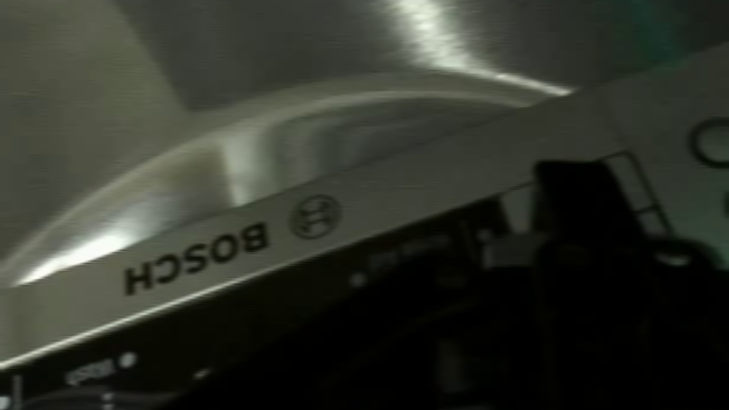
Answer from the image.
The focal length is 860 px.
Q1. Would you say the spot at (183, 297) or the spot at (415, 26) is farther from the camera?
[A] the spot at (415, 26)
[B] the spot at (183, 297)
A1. [A] the spot at (415, 26)

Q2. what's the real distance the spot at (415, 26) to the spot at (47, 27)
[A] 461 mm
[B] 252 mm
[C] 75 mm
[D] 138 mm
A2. [D] 138 mm

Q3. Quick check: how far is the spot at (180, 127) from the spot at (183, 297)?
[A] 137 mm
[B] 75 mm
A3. [B] 75 mm

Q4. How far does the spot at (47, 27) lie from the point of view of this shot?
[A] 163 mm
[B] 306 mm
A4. [B] 306 mm

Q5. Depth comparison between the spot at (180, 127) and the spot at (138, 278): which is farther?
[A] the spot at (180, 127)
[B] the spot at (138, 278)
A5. [A] the spot at (180, 127)

